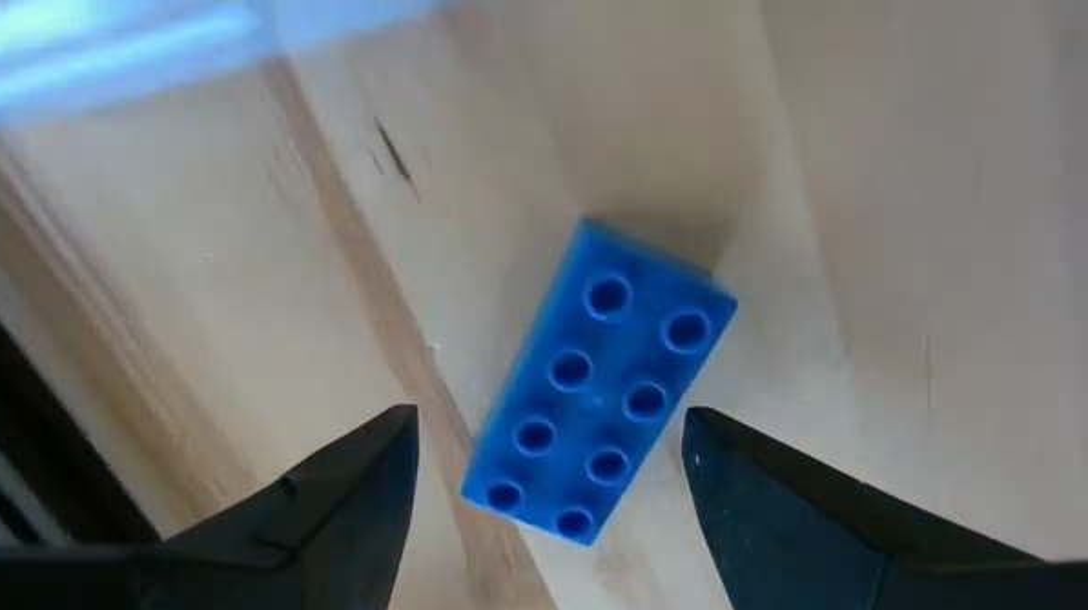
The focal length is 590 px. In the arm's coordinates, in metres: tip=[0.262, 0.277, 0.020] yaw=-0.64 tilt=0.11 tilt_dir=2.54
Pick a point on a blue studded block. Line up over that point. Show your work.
Blue studded block: pixel (600, 405)
Spot straight below the gripper: (565, 408)
Error right in the picture ≈ 0.007 m
Error up in the picture ≈ 0.002 m
Picture right, in the arm's axes = (cos(yaw), sin(yaw)) = (cos(-0.64), sin(-0.64)) = (0.802, -0.597)
Picture up, in the arm's axes = (-sin(yaw), cos(yaw)) = (0.597, 0.802)
Move = error right · picture right + error up · picture up = 0.007 · (0.802, -0.597) + 0.002 · (0.597, 0.802) = (0.007, -0.003) m
Target = tip + move = (0.262, 0.277) + (0.007, -0.003) = (0.269, 0.274) m
Length of the move = √(0.007² + (-0.003)²) = 0.008 m
Lined up before moving (within 0.02 m)? 0.008 < 0.02, so yes
